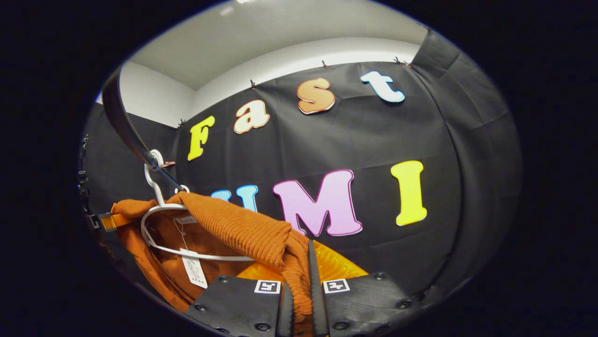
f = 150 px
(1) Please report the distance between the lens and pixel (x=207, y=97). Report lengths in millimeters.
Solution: Pixel (x=207, y=97) sits about 1503 mm away.
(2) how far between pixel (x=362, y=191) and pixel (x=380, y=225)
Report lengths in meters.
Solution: Somewhere around 0.171 m.
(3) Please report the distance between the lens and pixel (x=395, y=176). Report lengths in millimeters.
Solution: 497 mm.
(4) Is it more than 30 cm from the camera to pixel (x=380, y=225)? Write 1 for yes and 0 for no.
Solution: 1
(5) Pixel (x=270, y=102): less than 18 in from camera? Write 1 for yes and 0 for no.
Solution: 0
